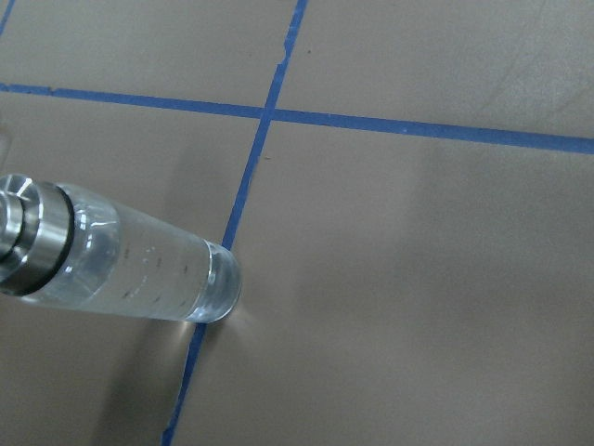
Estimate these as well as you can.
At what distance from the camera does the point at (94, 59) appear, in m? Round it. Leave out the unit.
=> 0.44
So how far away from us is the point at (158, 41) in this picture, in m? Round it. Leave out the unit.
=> 0.42
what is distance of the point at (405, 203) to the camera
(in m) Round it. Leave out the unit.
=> 0.29
